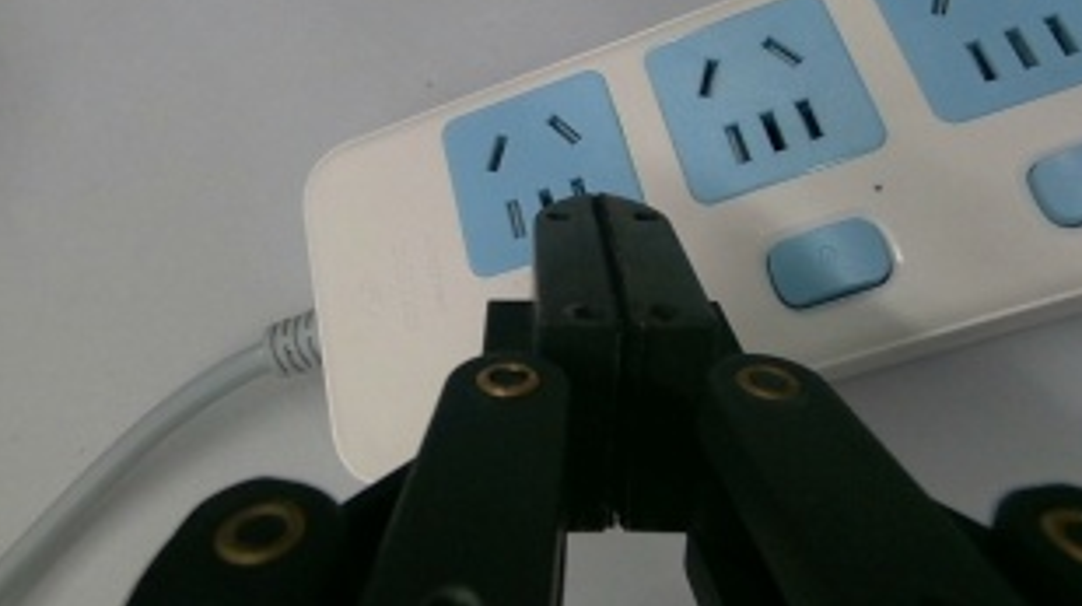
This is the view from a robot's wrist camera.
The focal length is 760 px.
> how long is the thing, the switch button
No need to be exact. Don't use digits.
nineteen millimetres
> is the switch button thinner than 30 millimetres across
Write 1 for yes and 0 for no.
1
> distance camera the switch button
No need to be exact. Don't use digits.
one hundred twenty-two millimetres
